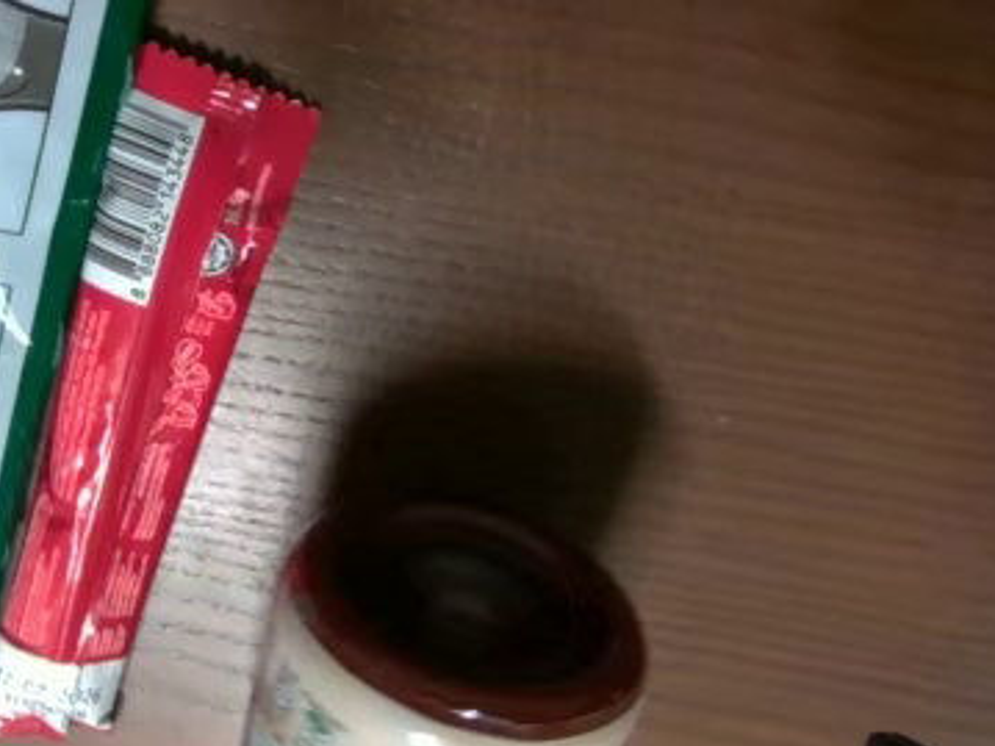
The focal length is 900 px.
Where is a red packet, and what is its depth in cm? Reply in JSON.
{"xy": [212, 137], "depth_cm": 14.8}
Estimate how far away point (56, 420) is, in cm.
16.8
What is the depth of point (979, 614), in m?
0.200
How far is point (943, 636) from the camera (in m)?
0.203
